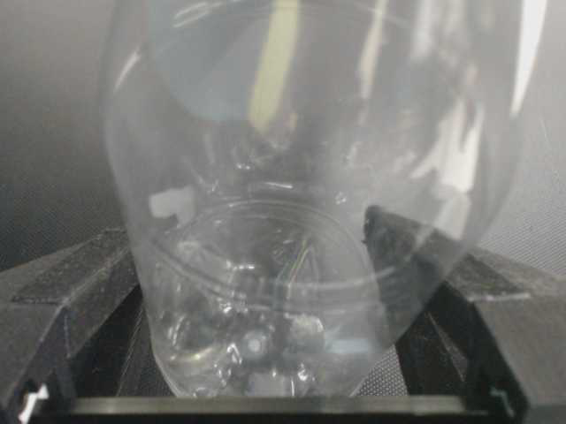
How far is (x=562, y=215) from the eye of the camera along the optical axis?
0.243 m

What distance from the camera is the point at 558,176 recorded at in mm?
253

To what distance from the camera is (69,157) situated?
0.228 metres

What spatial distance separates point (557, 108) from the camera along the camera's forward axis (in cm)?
27.4

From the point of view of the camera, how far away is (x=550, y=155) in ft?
0.849

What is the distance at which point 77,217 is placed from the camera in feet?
0.701

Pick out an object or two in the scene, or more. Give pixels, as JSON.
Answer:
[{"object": "bottle", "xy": [301, 222]}]
